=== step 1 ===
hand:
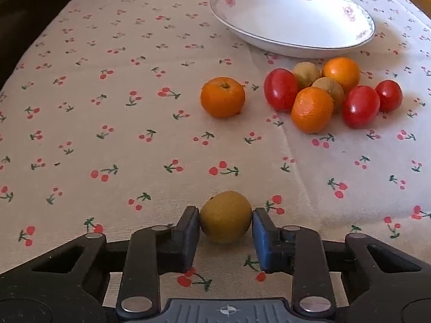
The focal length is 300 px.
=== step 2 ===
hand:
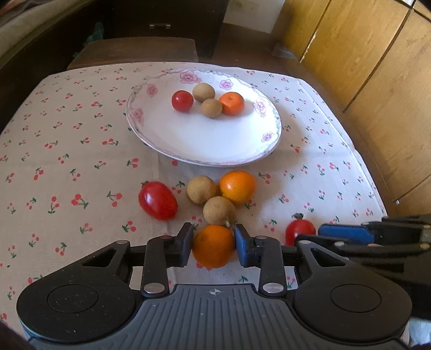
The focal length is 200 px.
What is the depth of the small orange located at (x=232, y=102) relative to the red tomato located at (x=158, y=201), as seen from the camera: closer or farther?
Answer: Farther.
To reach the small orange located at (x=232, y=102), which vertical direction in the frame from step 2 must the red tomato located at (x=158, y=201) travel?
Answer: Up.
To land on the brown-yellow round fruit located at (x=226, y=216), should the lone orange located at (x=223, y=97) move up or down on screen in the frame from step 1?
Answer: Down.
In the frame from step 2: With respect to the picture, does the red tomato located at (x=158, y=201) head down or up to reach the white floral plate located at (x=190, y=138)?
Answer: Up.
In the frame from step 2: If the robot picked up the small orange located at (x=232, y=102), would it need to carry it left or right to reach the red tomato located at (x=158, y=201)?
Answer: Left.
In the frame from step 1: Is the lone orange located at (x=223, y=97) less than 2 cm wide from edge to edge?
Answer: No.
